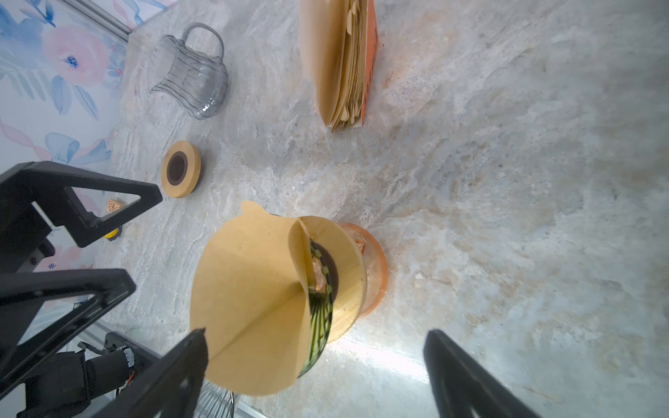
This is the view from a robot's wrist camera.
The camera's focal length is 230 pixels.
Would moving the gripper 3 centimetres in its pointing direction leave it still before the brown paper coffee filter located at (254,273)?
Yes

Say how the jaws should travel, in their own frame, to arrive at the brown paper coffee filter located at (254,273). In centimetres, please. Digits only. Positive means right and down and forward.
[-4.5, 3.1, 7.4]

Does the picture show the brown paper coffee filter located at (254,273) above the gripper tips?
Yes

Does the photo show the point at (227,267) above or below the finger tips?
Above

